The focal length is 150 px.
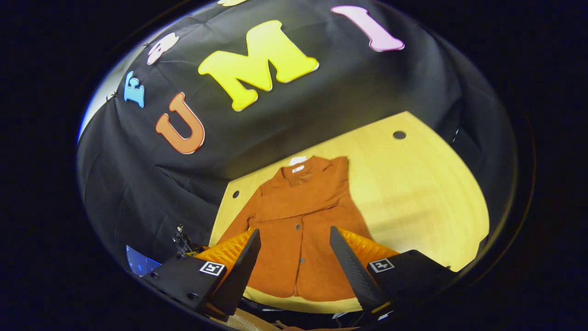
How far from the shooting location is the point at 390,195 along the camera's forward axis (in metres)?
0.343

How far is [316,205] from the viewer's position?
1.459 ft

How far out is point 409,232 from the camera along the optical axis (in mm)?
240

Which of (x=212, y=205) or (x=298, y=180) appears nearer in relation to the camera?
(x=298, y=180)

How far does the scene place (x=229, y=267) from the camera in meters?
0.070

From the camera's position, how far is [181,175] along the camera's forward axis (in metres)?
0.789

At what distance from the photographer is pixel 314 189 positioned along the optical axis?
49.3 cm

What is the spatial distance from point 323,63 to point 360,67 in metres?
0.134

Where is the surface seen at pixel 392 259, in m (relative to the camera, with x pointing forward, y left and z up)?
(0.064, -0.065, -0.068)

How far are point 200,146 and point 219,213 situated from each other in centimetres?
45.4

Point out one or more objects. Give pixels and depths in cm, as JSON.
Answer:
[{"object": "light wooden table", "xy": [414, 184], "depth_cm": 31.5}]

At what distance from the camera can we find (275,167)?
0.764m

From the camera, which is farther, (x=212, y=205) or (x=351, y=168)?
(x=212, y=205)

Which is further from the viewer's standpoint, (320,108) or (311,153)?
(311,153)

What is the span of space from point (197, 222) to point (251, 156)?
0.736m

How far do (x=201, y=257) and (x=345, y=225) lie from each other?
363mm

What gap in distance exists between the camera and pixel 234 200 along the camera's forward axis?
0.769 metres

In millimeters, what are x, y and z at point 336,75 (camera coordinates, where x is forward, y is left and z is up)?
(401, -144, 370)
